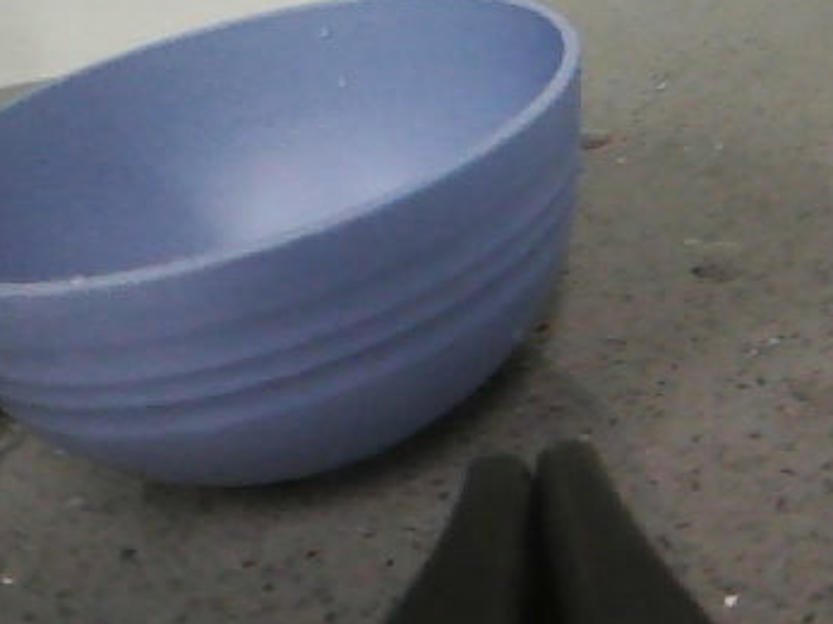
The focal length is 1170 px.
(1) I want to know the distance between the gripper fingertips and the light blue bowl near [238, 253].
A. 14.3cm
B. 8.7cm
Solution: B.
